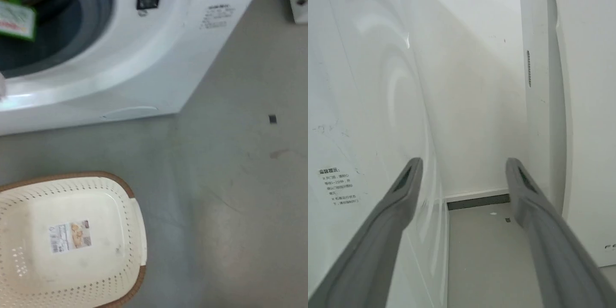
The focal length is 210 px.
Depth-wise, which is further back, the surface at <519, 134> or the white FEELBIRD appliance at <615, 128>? The surface at <519, 134>
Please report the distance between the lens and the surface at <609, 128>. 37.7 centimetres
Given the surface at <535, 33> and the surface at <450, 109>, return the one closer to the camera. The surface at <535, 33>
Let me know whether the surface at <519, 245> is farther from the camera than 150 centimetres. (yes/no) No
